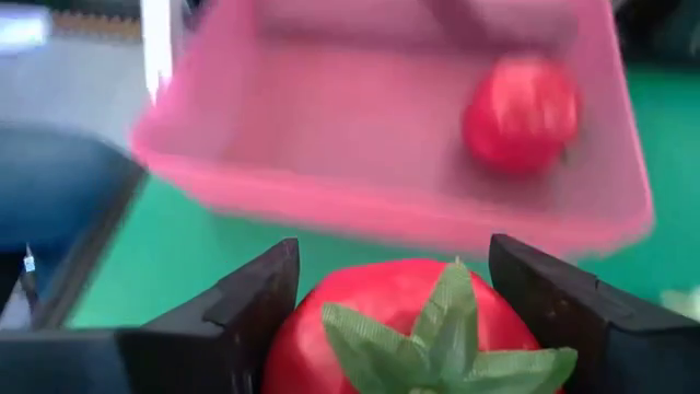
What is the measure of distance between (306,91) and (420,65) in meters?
0.09

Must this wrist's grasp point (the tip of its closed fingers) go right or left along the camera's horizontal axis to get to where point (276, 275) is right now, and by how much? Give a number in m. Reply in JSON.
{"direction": "left", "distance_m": 0.027}

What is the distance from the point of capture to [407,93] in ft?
0.89

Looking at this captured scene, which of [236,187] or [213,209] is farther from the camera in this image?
[213,209]

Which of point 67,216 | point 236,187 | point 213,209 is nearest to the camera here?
point 236,187

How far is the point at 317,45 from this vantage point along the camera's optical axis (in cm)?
29.9

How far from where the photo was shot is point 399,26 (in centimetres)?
28.4

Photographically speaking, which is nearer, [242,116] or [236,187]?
[236,187]

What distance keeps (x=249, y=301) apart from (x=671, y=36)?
0.35m

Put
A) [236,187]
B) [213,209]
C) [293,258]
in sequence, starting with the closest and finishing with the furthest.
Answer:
[293,258], [236,187], [213,209]

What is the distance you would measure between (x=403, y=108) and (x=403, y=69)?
4.0 centimetres

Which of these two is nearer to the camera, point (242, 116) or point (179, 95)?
point (179, 95)

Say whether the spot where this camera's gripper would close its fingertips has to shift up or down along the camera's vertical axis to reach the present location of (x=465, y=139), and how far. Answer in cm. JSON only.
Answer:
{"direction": "up", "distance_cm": 5.7}

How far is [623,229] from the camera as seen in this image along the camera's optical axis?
5.82 inches

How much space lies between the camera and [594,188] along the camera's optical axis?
0.19 m

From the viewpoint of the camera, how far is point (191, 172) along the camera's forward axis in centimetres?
17.7

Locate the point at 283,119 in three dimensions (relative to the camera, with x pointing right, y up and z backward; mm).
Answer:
(-49, 59, -266)

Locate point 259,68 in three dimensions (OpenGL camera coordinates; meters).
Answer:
(-0.073, 0.105, -0.288)

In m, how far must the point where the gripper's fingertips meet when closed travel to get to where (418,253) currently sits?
0.11

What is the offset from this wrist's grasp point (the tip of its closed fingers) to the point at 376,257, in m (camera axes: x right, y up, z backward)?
(0.006, -0.017, -0.107)

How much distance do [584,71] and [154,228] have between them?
0.29m

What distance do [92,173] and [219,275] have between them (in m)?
0.33

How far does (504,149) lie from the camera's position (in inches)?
8.30

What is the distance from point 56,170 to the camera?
419 millimetres

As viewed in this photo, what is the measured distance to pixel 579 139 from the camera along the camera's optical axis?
215 millimetres

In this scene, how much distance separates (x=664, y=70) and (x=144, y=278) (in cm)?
40.2

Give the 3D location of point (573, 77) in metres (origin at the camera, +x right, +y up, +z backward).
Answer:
(0.150, 0.081, -0.237)
